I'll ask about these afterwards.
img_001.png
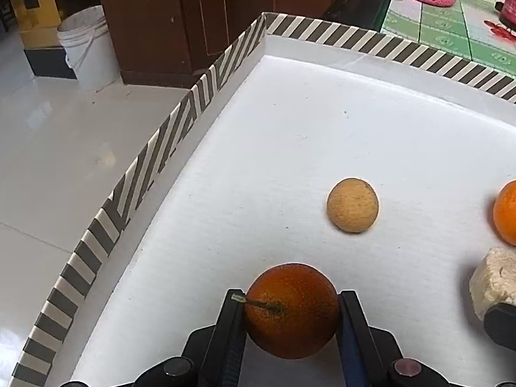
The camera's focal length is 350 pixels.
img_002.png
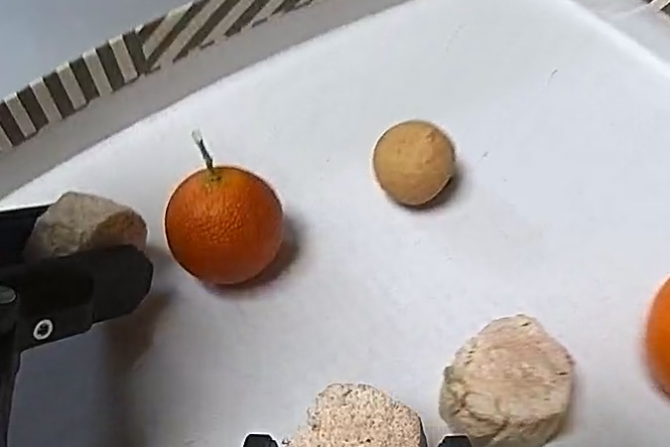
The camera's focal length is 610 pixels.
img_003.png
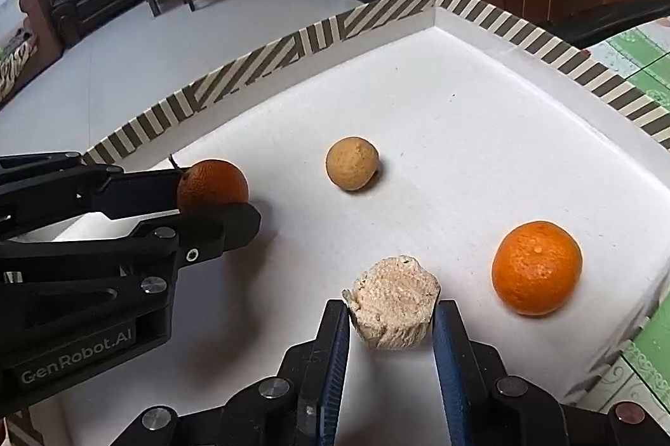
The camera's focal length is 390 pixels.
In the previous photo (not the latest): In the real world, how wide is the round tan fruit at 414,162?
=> 24 mm
